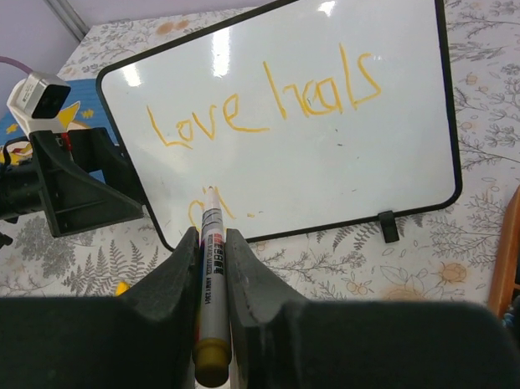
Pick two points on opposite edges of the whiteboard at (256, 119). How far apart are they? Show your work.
True size ≈ 29.7 cm
Opposite edges: (122, 143), (451, 86)
Size in pixels = √((451 − 122)² + (143 − 86)²) = 334 px
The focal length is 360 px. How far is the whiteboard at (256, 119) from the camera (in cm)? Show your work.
Distance from the camera = focal length × true size / size in pixels = 360 × 29.7 / 334 = 32.0 cm
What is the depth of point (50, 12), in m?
0.811
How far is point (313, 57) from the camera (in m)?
0.297
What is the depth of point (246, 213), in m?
0.371
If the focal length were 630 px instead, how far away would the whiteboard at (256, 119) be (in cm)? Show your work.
Distance from the camera = focal length × true size / size in pixels = 630 × 29.7 / 334 = 56.0 cm
